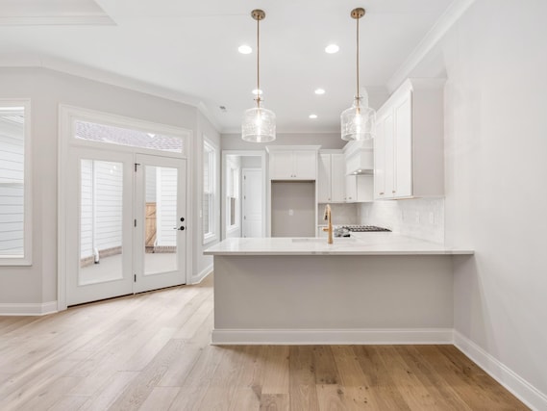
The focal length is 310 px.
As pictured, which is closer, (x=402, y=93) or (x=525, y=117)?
(x=525, y=117)

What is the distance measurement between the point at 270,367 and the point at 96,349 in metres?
1.51

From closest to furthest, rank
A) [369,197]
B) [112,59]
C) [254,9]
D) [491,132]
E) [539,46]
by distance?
[539,46] → [491,132] → [254,9] → [112,59] → [369,197]

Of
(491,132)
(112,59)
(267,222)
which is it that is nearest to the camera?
(491,132)

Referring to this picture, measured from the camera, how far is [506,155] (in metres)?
1.97

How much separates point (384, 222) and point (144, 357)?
349 centimetres

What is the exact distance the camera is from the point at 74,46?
334cm

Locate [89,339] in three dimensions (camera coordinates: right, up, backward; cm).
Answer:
(-166, -121, -287)

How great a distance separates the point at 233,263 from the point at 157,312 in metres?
1.47

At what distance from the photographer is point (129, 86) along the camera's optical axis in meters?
4.18

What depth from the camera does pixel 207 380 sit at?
85.0 inches

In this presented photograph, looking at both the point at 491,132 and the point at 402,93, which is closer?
the point at 491,132

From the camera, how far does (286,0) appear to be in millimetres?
2521

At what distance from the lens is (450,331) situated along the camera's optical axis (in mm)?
2628

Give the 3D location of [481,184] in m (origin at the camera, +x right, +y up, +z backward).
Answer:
(1.54, 0.16, -2.23)

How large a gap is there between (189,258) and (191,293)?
611mm

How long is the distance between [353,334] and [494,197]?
156cm

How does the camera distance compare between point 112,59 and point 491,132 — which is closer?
point 491,132

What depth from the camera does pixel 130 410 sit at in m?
1.86

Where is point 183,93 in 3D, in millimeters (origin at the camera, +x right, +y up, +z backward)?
(-1316, 1633, -4580)

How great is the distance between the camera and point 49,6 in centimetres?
293

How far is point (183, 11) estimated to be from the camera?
8.84 feet

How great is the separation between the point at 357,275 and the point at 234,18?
254 cm
